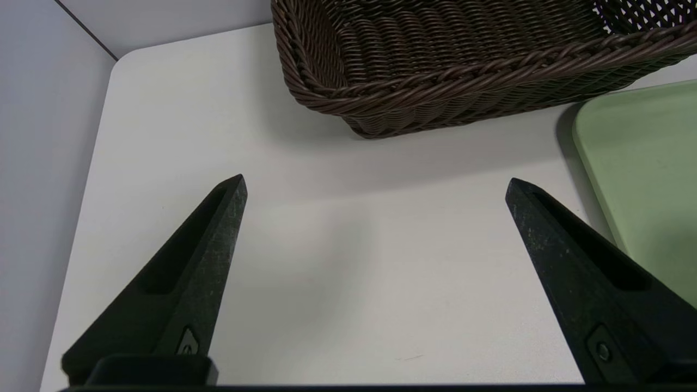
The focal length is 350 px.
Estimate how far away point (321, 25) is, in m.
0.297
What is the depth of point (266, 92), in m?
0.342
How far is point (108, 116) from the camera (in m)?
0.360
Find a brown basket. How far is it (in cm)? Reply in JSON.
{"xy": [407, 66], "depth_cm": 31.2}
